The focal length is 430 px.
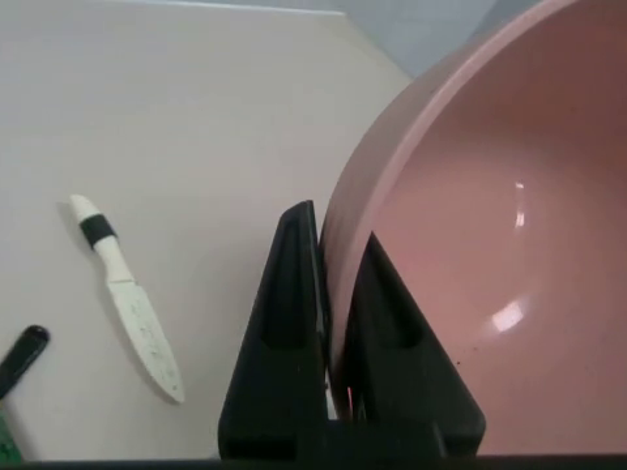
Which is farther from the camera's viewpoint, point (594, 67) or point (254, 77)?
point (254, 77)

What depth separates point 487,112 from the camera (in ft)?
0.437

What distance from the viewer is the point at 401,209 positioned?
0.470 ft

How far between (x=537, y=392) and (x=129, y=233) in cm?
33.8

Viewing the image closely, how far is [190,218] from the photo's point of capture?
0.418 metres

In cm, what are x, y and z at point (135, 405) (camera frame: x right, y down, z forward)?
(-12.7, 12.1, 29.2)

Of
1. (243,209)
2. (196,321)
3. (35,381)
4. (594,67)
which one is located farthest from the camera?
(243,209)

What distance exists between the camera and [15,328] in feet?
0.943

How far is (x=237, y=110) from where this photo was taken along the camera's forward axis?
572 mm

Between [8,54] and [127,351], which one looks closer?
[127,351]

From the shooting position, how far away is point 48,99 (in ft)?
1.425

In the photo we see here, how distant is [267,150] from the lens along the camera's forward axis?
544mm

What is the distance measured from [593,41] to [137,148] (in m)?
0.425

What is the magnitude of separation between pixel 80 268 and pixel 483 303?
309 millimetres

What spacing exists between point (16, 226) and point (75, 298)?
0.082 m

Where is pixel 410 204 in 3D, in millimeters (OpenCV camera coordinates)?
(32, -10, 144)

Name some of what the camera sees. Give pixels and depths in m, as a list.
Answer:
- white knife (129, 307): 0.327 m
- black utensil handle (5, 372): 0.260 m

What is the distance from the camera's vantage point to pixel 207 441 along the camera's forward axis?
0.299m
